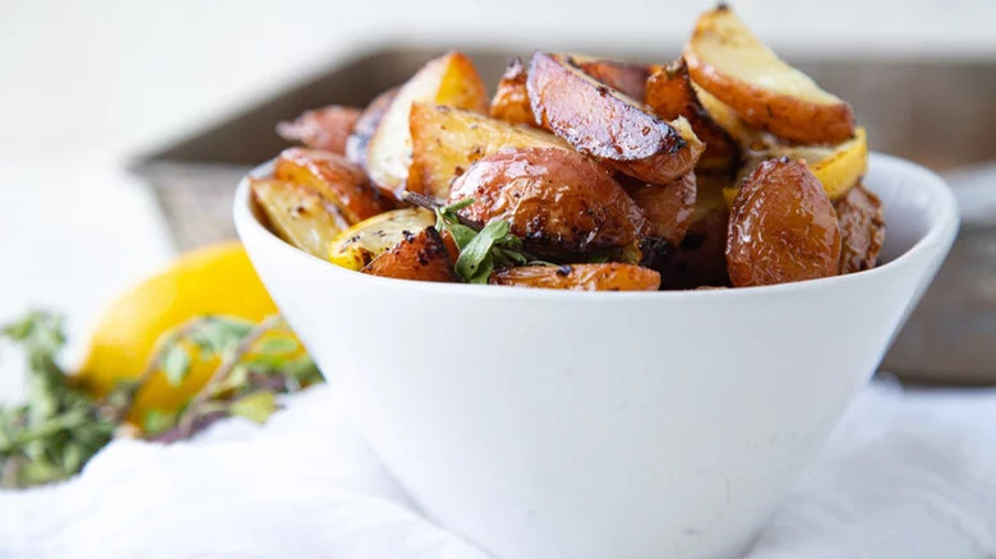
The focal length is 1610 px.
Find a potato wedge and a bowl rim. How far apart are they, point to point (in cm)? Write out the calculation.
Potato wedge: at (552, 199), depth ≈ 32.8 cm
Bowl rim: at (927, 244), depth ≈ 34.3 cm
Gap across the image ≈ 8.1 cm
Depth gap = 34.3 − 32.8 = 1.5 cm
Straight-line distance = √(gap across the image² + depth gap²) = √(8.1² + 1.5²) = 8.2 cm
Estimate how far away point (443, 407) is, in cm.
34.4
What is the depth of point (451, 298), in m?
0.319
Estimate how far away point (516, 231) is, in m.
0.332
